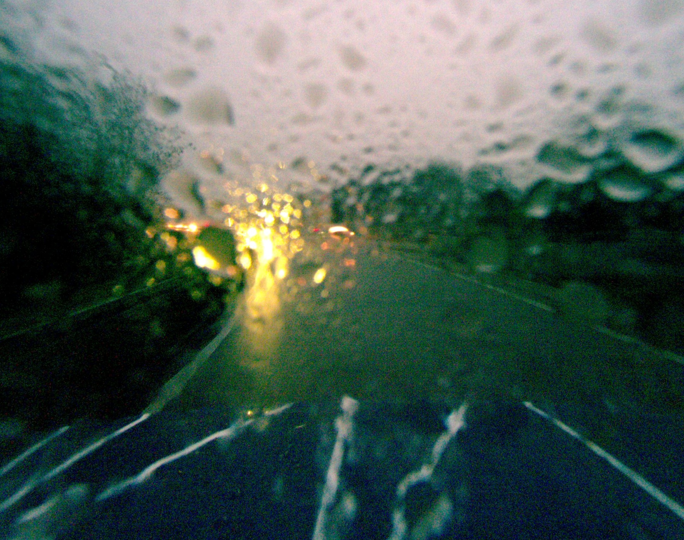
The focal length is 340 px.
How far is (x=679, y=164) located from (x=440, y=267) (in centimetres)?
4020

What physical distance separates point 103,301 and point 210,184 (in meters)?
3.98

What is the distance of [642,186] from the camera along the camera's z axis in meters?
36.4

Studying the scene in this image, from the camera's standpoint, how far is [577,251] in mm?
7270

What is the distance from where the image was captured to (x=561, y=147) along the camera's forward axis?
41.6 m

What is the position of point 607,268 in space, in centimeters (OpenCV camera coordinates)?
(581, -3, 738)

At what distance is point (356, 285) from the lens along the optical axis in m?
9.09

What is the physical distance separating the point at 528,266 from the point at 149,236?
2350cm

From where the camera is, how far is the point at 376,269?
33.8ft

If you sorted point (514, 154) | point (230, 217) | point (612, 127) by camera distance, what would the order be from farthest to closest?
1. point (612, 127)
2. point (230, 217)
3. point (514, 154)

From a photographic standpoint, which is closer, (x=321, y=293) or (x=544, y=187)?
(x=321, y=293)

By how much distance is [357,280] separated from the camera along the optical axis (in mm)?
9775

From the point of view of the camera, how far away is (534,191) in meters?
38.9

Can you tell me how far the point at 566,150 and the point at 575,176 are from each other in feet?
31.4

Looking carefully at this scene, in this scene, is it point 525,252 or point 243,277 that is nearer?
point 525,252

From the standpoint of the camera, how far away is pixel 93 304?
5.93 m

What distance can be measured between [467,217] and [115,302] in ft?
211

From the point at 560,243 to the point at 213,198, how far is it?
865 centimetres

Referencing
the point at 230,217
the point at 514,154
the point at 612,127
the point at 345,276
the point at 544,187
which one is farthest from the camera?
the point at 544,187

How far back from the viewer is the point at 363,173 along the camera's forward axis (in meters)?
74.7

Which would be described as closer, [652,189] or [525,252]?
[525,252]

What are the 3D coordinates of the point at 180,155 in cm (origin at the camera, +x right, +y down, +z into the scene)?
(-1129, -801, 2359)

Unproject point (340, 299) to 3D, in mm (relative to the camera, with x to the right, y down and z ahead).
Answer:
(-17, 633, 7619)
